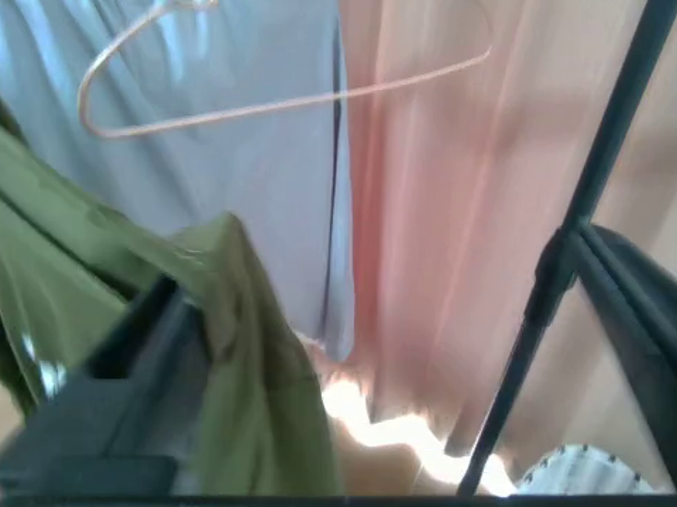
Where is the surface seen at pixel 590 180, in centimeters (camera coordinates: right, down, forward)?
(18.8, -5.4, 32.3)

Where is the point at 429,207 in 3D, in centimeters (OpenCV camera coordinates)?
(15.6, -7.7, 76.1)

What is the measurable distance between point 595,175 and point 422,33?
398 mm

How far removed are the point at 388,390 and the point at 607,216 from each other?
0.619 meters

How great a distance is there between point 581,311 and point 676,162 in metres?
0.275

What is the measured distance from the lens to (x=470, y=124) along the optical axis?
2.165 ft

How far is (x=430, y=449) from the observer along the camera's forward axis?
1.018m

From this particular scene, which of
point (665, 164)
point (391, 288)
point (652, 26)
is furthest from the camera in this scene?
point (391, 288)

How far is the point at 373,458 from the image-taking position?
997mm

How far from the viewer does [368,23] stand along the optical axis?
2.081 ft

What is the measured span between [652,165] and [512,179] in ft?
0.613

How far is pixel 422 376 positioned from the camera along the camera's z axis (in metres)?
0.978

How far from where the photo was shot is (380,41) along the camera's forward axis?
645mm

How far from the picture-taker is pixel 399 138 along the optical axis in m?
0.720

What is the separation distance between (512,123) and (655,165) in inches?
7.92

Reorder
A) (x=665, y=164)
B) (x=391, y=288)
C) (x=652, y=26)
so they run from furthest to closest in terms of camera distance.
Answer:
(x=391, y=288), (x=665, y=164), (x=652, y=26)

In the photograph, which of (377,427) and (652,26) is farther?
(377,427)

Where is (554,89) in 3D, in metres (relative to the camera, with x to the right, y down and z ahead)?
(0.293, -0.222, 0.589)

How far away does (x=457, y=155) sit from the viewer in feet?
2.274

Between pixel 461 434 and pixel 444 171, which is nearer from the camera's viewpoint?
pixel 444 171

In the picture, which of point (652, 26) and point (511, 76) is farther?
point (511, 76)

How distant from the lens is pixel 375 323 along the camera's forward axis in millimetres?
949

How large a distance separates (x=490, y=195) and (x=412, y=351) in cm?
39.6
